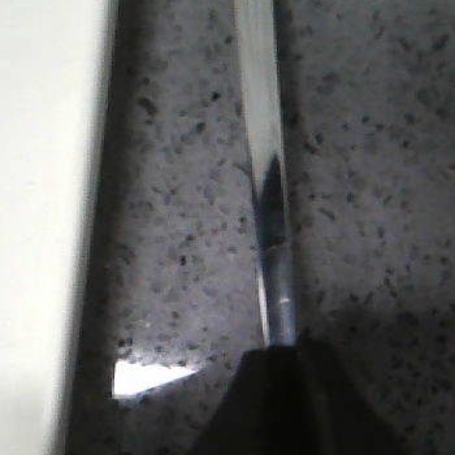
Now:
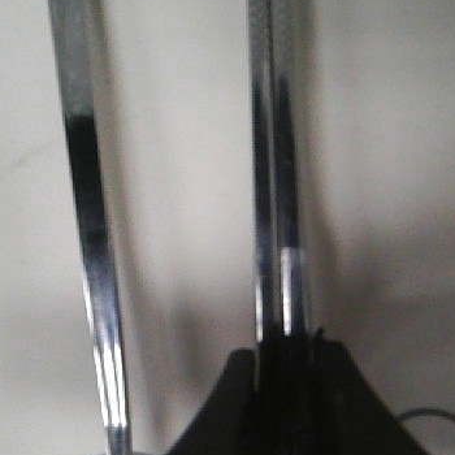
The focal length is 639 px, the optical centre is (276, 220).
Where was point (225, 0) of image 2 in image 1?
out of view
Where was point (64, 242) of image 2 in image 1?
out of view
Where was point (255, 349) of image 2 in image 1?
on the gripper
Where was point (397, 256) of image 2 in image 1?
out of view
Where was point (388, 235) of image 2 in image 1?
out of view
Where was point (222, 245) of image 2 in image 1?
out of view
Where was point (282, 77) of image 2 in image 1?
out of view
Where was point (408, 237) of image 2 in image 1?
out of view
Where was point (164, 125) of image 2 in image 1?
out of view
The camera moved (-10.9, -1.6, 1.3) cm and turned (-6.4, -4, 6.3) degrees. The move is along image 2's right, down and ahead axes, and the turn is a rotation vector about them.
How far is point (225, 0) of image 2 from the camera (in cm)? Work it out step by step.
Match in image 1: out of view, so can't triangulate
Estimated depth ≈ 13.1 cm
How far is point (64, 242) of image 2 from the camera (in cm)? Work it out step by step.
Match in image 1: out of view, so can't triangulate
Estimated depth ≈ 14.0 cm
